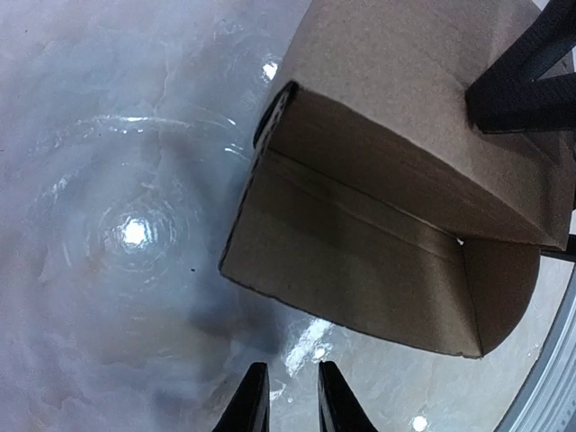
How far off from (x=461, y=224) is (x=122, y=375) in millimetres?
143

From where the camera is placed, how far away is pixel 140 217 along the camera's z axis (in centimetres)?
10.6

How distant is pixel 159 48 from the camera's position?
10.9cm

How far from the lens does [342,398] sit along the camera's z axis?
0.070 metres

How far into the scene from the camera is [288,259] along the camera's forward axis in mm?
86

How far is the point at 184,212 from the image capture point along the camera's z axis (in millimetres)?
110

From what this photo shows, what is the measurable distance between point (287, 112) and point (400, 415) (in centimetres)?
14.8

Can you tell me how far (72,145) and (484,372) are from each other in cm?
23.6

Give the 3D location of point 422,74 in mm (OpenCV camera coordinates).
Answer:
(32, -34, 66)

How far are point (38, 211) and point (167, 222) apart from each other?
54 millimetres

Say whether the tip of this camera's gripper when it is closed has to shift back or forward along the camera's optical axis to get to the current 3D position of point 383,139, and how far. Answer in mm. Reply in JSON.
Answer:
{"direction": "back", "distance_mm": 26}

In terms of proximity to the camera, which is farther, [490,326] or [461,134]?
[490,326]

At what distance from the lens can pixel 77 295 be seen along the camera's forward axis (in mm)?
98

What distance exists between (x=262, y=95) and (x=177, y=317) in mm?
90

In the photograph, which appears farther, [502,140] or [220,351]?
[220,351]

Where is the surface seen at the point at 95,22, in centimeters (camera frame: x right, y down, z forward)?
(-8.3, -8.3, 10.1)

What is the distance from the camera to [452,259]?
125 millimetres

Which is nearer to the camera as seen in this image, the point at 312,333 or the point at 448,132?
the point at 448,132

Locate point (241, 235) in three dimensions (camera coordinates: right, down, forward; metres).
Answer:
(-0.012, 0.005, 0.082)

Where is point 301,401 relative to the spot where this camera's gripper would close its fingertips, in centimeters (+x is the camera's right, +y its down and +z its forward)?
(0.4, 2.7, 2.4)

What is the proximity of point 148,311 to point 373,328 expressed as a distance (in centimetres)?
7.8

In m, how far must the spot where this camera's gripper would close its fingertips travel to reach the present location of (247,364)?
0.027

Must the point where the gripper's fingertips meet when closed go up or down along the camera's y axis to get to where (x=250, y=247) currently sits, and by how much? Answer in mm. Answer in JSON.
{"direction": "up", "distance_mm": 43}

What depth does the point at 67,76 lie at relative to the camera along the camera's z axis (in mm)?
98

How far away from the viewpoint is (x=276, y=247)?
0.086 meters
